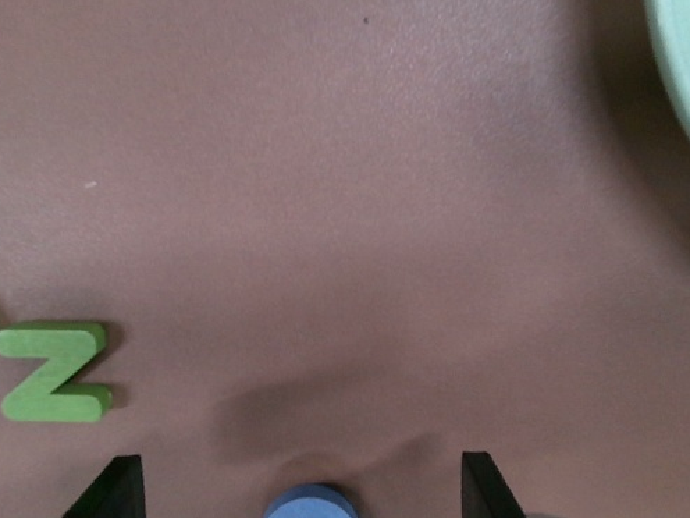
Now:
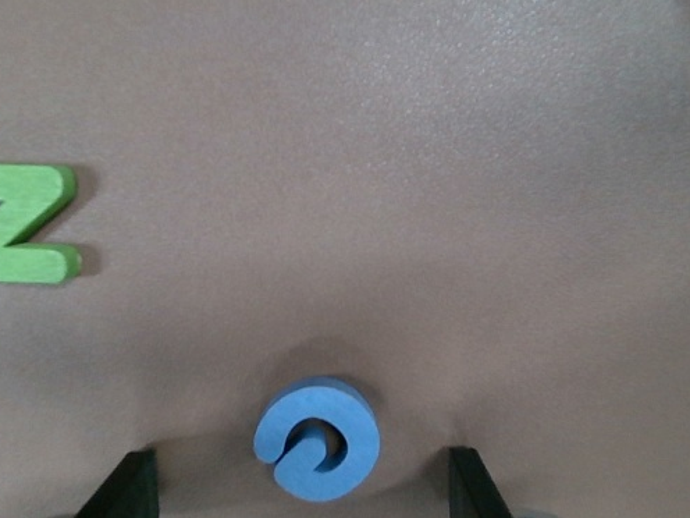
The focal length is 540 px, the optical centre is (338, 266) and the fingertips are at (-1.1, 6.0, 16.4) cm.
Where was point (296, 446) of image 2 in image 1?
out of view
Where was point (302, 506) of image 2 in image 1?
out of view
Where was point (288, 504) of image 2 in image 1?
out of view
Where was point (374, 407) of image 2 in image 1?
[356, 507]
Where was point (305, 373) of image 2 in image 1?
[298, 482]
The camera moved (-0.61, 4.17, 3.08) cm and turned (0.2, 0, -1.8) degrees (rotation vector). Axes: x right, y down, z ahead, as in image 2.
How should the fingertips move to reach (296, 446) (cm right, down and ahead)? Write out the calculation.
Same point in image 1: out of view, so can't triangulate
Estimated depth ~ 13.9 cm
Right of the camera = (x - centre x) * depth / focal length = (296 - 338) * 13.9 / 540 = -1.1 cm
Down from the camera = (y - centre y) * depth / focal length = (446 - 266) * 13.9 / 540 = 4.6 cm
Offset = (right, down, depth) - fingertips = (-1.1, 4.6, 13.9) - (-1.1, 6.0, 16.4) = (0.0, -1.4, -2.5) cm
Between the fingers? maybe
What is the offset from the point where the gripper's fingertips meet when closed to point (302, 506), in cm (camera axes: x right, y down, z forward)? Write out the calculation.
Same point in image 1: out of view, so can't triangulate
Estimated depth ~ 15.0 cm
Right of the camera = (x - centre x) * depth / focal length = (302 - 338) * 15.0 / 540 = -1.0 cm
Down from the camera = (y - centre y) * depth / focal length = (506 - 266) * 15.0 / 540 = 6.7 cm
Offset = (right, down, depth) - fingertips = (-1.0, 6.7, 15.0) - (-1.1, 6.0, 16.4) = (0.1, 0.7, -1.4) cm
Between the fingers? yes
